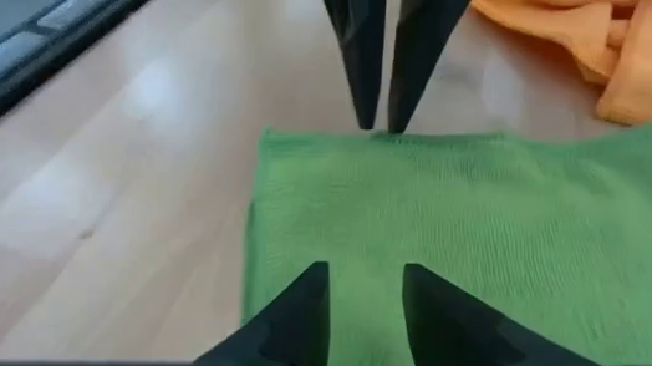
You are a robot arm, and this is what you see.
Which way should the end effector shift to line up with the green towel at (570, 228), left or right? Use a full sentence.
In the photo, the green towel at (570, 228) is found to the right of the gripper.
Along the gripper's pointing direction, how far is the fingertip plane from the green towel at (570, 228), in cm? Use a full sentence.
Along where the gripper points, the separation between its tips and the green towel at (570, 228) is 5.2 cm.
